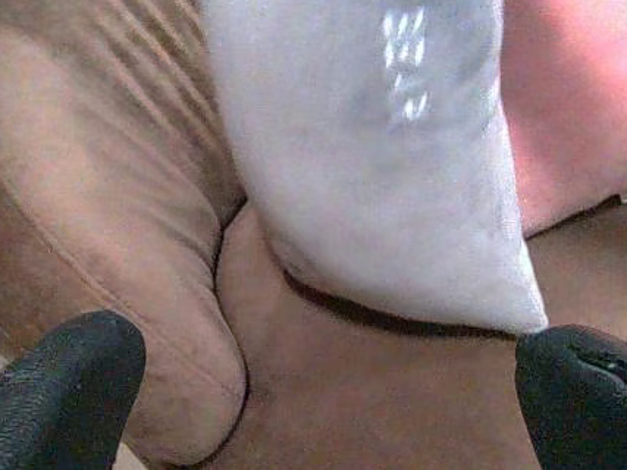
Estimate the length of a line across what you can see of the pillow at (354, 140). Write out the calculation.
Physical size ≈ 18.1 cm
Endpoints: (233, 153), (505, 124)
Apparent size = √((505 − 233)² + (153 − 124)²) = 274 px
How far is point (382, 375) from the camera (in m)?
0.525
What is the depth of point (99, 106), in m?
0.540
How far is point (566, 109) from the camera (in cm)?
47.0
